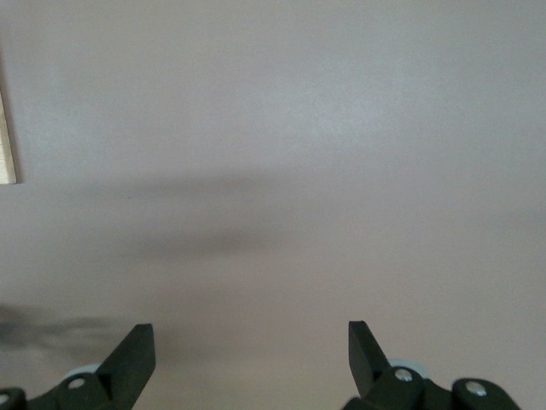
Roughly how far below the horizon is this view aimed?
79 deg
